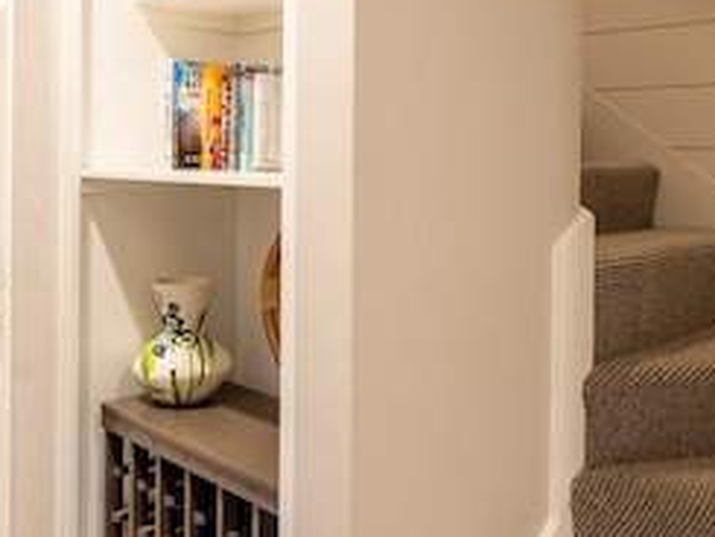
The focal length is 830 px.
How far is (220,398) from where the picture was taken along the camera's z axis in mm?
2011

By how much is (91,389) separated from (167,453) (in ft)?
1.00

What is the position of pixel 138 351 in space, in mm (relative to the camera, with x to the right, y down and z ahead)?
(-523, 187, 2027)

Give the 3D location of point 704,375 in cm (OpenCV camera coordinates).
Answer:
(66, 19, 161)

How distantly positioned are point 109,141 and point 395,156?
0.95 metres

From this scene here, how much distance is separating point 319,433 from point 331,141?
0.41 meters

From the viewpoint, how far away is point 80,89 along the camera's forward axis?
182cm

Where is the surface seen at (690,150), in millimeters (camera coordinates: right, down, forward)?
(895, -326, 2212)

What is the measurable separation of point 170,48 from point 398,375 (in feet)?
3.73

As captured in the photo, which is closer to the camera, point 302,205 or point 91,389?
point 302,205

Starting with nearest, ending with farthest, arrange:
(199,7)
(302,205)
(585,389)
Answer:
(302,205) → (585,389) → (199,7)

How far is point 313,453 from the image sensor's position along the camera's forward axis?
1223 millimetres

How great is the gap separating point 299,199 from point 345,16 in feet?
0.89

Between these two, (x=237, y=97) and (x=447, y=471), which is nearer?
(x=447, y=471)

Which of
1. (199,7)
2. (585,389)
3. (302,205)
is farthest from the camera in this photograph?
(199,7)

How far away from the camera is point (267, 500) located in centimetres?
154

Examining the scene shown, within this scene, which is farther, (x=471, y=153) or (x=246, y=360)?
(x=246, y=360)

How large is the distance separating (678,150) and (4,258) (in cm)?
178

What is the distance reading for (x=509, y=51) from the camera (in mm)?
1349

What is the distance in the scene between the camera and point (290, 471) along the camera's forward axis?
4.15ft

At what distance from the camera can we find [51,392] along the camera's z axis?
1967 millimetres

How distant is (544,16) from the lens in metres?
1.42

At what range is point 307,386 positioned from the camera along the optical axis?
48.0 inches
